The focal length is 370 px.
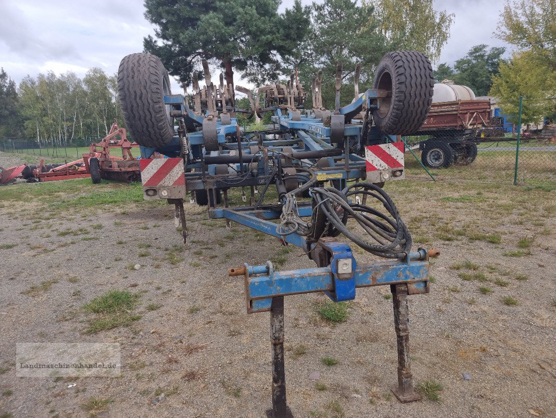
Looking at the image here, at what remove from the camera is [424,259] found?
1948 millimetres

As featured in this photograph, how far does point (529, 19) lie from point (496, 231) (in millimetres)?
16995

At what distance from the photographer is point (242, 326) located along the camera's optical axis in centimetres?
289

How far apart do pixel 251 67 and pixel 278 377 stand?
19.0 meters

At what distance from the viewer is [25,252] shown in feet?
16.8

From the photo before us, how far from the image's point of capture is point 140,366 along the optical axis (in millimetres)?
2439

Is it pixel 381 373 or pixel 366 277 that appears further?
pixel 381 373

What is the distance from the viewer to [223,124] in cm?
505

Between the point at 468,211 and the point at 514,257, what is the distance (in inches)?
88.9

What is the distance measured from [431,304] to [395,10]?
26000 millimetres

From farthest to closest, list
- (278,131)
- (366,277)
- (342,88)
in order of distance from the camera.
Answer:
(342,88) > (278,131) > (366,277)

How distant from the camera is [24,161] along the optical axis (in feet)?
88.9

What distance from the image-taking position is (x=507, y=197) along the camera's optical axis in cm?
703

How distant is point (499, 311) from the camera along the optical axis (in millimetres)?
2906

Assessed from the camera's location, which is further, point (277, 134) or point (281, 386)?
point (277, 134)

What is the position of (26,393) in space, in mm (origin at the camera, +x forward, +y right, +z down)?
(2234, -1500, 1096)

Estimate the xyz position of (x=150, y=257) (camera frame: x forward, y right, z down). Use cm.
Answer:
(464, -157, 60)

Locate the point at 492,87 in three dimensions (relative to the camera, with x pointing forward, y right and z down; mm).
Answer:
(21969, 12582, -7109)

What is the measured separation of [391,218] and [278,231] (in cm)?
90

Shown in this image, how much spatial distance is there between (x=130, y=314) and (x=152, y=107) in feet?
6.14

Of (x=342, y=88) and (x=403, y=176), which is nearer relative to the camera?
(x=403, y=176)

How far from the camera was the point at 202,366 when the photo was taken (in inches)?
95.1

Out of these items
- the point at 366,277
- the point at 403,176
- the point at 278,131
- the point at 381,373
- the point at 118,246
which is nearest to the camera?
the point at 366,277
